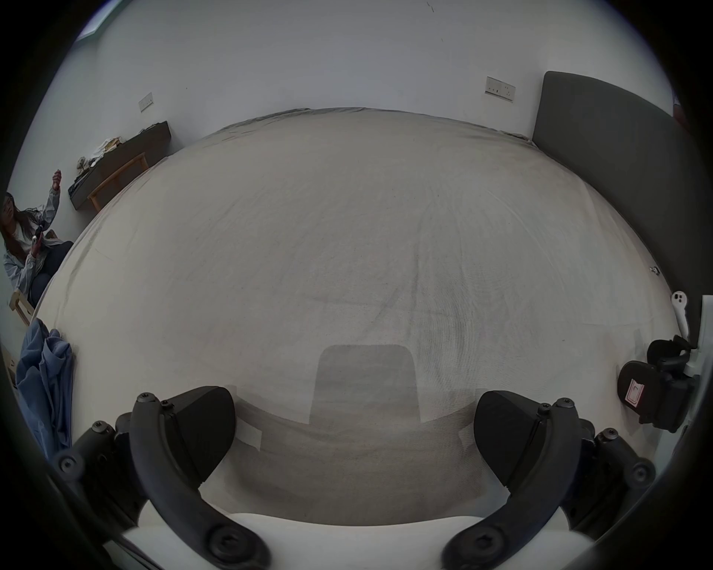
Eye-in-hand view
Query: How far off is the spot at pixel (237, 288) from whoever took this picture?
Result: Seen from the camera, the spot at pixel (237, 288) lies at a depth of 121 mm.
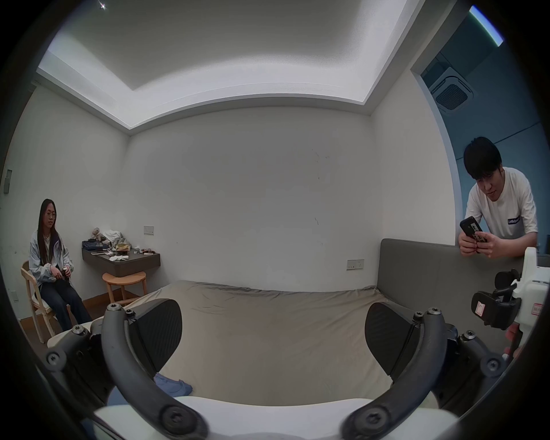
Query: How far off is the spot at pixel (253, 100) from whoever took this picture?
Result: Seen from the camera, the spot at pixel (253, 100) lies at a depth of 1390 mm.
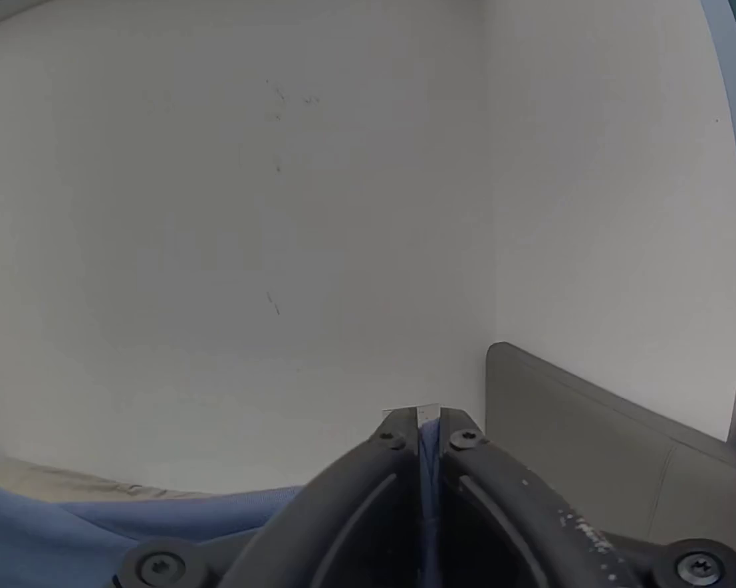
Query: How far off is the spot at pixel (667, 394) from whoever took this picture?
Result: Seen from the camera, the spot at pixel (667, 394) lies at a depth of 465 mm.
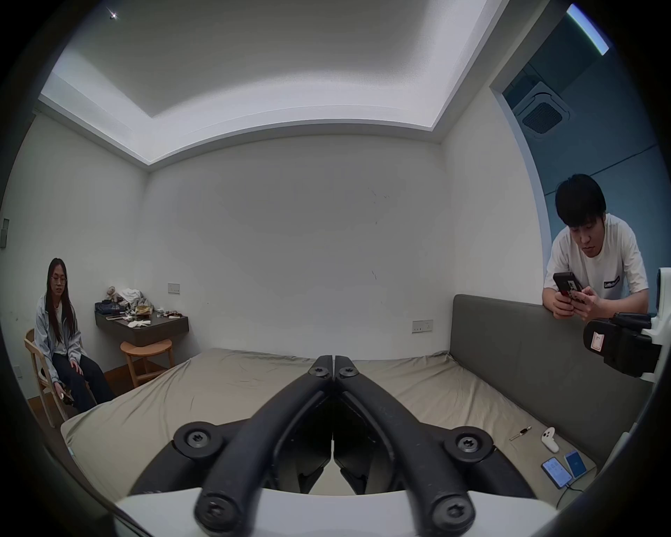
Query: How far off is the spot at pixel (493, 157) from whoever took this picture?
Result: Seen from the camera, the spot at pixel (493, 157) lies at a depth of 832 mm.
